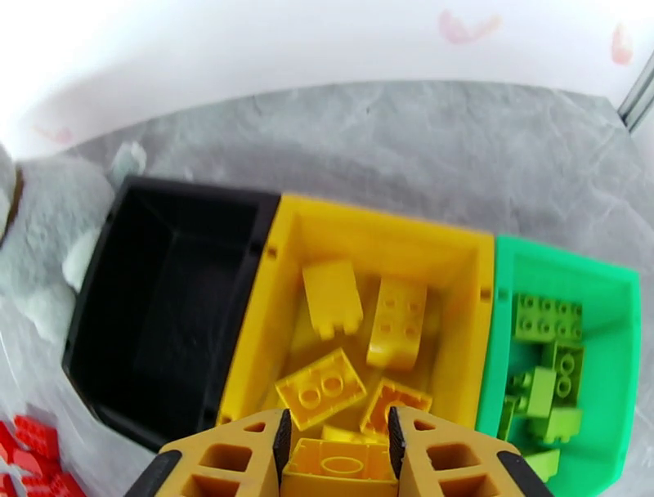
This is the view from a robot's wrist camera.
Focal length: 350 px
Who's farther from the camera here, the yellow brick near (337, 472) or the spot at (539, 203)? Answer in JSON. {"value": "spot at (539, 203)"}
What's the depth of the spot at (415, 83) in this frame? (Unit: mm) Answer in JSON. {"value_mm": 321}
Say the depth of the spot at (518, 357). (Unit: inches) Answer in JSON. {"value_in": 8.5}
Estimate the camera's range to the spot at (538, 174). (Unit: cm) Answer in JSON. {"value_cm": 27.6}
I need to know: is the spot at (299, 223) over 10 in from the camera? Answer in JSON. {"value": false}
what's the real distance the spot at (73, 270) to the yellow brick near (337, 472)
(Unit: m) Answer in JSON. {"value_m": 0.254}
